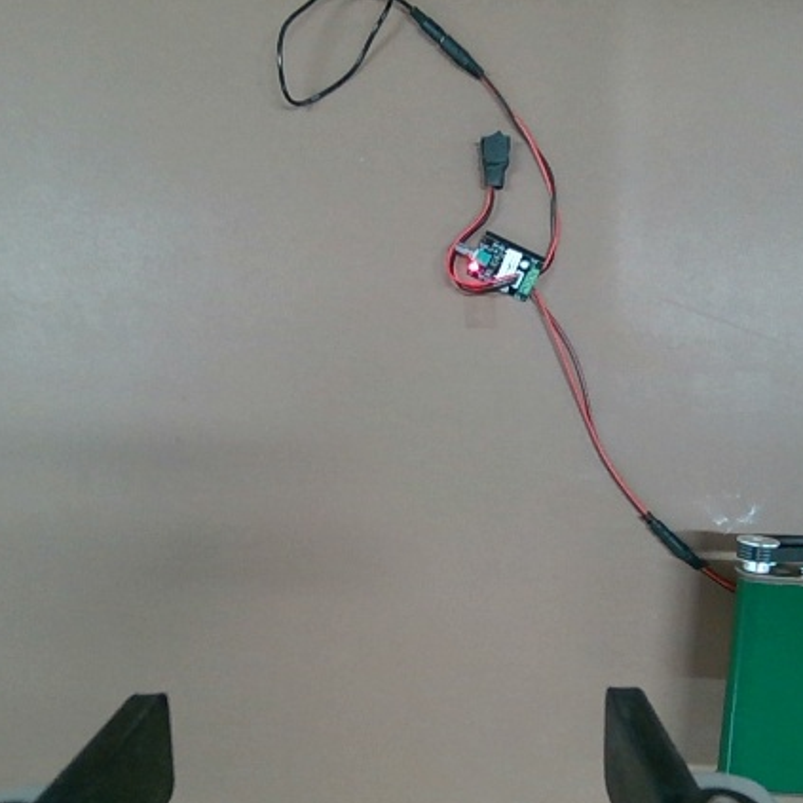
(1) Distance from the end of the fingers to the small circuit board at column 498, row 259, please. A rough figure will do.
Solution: I estimate 0.42m.
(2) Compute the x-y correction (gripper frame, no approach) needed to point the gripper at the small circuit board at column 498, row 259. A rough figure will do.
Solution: Go 0.05m to the right and 0.15m up.
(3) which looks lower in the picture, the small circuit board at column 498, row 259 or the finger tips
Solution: In the picture, the finger tips appear lower than the small circuit board at column 498, row 259.
